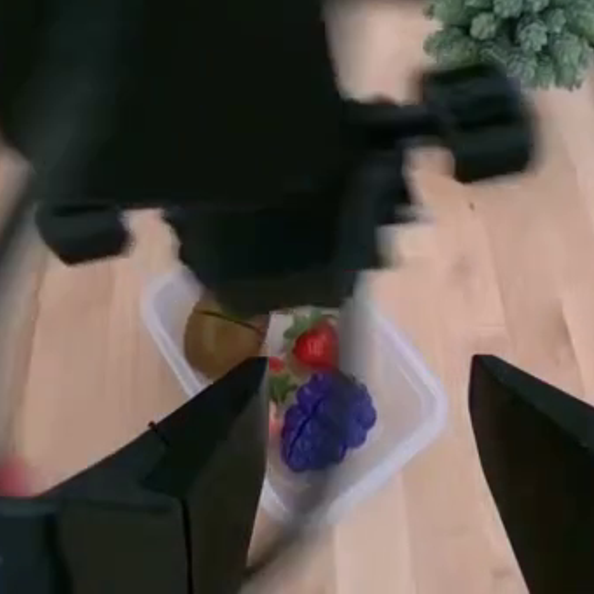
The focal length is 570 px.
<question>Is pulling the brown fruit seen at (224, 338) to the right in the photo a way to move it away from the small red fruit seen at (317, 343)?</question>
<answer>no</answer>
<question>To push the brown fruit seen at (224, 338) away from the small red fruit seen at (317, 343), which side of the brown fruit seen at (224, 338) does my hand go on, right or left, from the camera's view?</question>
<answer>right</answer>
